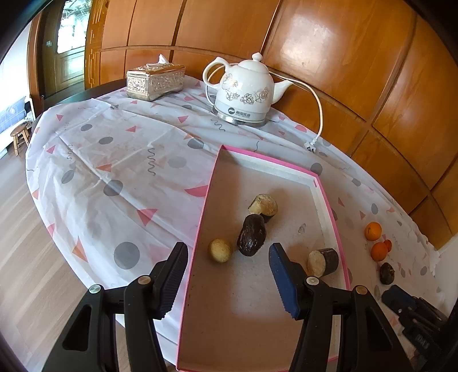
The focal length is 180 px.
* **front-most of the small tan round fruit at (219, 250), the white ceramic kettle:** small tan round fruit
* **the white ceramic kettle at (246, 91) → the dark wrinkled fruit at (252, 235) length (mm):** 343
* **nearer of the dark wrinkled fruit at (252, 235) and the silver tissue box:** dark wrinkled fruit
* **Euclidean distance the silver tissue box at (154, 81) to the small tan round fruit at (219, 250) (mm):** 488
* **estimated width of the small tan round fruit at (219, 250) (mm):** 22
